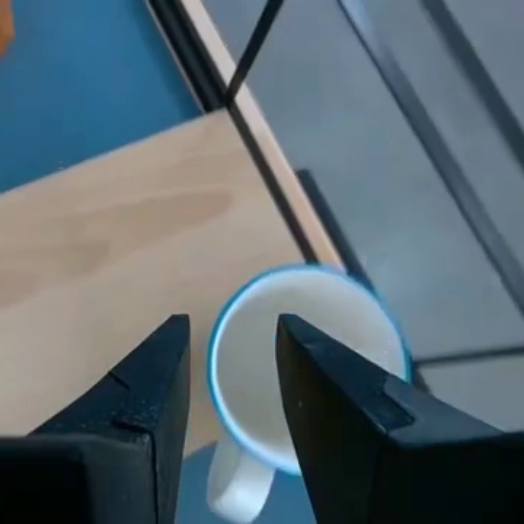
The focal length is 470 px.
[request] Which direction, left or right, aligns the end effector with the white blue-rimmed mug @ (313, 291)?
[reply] Looks like right.
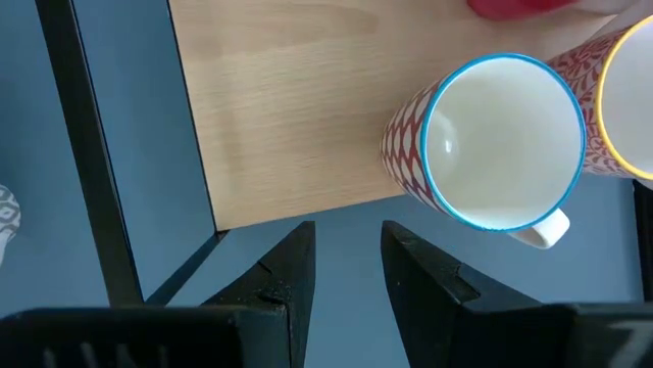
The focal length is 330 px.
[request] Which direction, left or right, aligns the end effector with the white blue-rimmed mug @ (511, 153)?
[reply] Looks like right.
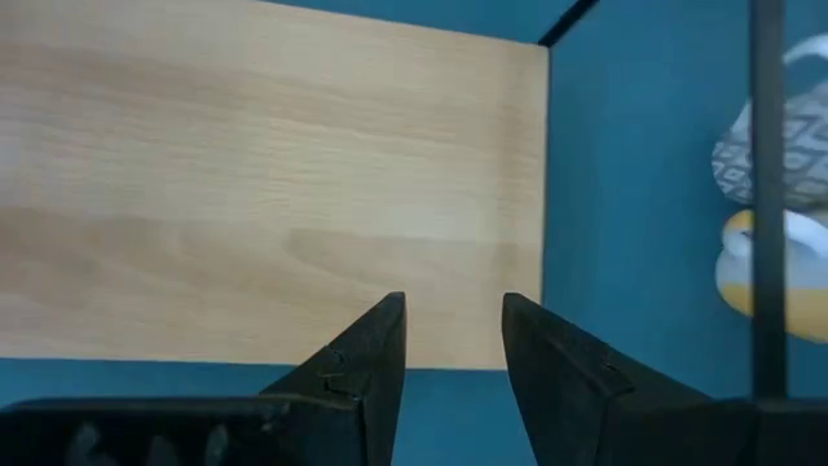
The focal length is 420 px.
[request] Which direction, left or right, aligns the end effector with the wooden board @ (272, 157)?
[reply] Looks like left.
